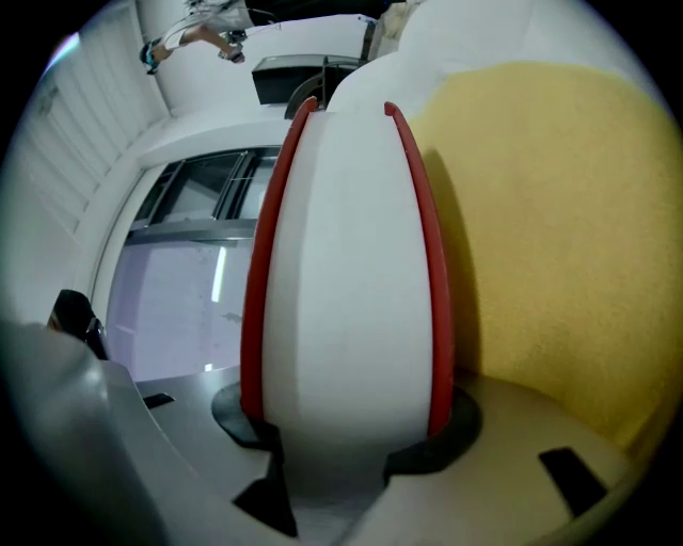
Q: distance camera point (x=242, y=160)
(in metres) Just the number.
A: 1.233
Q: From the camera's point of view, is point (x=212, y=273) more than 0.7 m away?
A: yes
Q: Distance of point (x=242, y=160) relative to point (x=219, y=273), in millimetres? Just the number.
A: 1120
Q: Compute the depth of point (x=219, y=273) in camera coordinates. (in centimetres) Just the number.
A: 107.8
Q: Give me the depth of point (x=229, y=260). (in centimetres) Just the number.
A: 110.7
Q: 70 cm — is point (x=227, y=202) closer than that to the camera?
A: no
